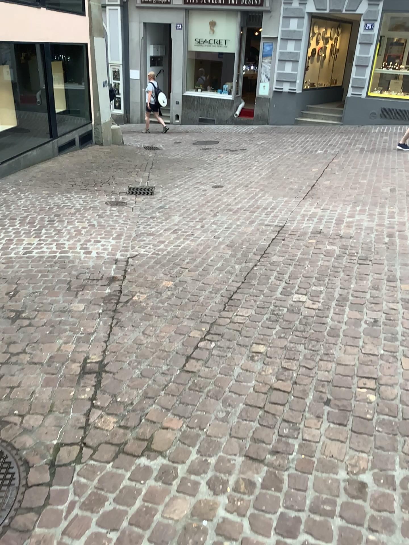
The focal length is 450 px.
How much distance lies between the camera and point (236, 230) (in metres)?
4.78

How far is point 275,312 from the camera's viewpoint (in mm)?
3111

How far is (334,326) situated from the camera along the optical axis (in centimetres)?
290

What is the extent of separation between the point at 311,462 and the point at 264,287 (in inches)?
68.6

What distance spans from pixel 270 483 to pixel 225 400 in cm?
55

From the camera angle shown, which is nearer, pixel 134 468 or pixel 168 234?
pixel 134 468

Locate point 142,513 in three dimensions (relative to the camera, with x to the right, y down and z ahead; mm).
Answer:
(-229, 927, 1702)

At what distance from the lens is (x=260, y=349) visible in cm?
269

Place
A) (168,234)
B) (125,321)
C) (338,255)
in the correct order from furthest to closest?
(168,234) → (338,255) → (125,321)

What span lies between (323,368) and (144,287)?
164cm

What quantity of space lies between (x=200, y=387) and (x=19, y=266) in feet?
7.57

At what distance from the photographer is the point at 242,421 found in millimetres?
2135

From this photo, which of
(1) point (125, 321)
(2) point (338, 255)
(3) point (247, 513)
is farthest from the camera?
(2) point (338, 255)

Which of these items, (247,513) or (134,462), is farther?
(134,462)

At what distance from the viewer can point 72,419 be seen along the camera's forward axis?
2.20 metres

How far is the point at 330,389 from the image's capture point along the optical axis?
2312 mm

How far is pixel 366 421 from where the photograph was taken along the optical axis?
2.10 m

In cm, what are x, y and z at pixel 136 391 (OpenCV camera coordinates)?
(-35, 66, 239)

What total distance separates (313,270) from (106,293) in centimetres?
169

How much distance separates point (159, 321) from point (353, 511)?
1727 millimetres

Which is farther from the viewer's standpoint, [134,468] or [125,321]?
[125,321]

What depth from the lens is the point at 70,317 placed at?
314cm

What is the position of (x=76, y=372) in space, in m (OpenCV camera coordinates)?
(-0.71, 0.60, 2.55)
